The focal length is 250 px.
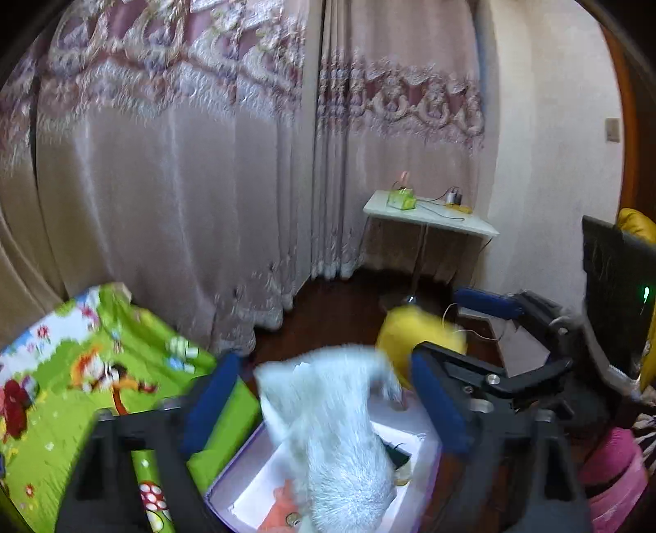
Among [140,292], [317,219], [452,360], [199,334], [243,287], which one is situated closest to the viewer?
[452,360]

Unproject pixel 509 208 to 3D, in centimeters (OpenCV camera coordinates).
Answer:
(96.0, -38.7, 101.1)

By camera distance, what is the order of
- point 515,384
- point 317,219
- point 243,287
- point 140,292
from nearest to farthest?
point 515,384 → point 140,292 → point 243,287 → point 317,219

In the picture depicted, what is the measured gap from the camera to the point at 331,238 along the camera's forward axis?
1722mm

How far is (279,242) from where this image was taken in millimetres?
1160

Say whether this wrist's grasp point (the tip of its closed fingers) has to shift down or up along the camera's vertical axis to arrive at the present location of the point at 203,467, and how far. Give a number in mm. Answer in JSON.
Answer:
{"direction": "down", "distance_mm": 212}

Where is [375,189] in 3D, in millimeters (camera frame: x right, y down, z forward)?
(347, -623, 1581)

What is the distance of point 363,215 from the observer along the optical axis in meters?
1.66

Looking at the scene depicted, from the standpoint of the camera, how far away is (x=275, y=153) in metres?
0.93

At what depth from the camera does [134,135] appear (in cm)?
40.8

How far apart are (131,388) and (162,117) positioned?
63.1 cm

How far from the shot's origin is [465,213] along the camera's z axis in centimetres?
125.2

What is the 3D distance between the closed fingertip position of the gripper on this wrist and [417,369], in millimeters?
50

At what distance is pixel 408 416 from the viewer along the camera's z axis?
0.39m

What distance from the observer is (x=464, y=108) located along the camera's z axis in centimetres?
112.5

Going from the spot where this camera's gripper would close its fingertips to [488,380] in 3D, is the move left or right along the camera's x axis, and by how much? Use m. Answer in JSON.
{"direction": "right", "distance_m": 0.075}

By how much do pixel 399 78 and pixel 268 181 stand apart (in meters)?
1.14

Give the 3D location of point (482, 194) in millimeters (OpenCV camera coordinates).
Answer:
(959, -532, 1240)

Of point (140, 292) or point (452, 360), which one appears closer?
point (452, 360)

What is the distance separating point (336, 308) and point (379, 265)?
0.56 m

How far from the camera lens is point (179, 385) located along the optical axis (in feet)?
1.17

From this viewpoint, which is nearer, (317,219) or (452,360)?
(452,360)

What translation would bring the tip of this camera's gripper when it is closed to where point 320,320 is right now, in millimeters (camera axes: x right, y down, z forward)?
(-19, 189, 1372)

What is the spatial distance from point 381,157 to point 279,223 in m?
0.86

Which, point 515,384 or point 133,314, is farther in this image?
point 133,314

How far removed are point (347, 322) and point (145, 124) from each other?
1.39m

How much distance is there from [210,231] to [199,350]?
494 mm
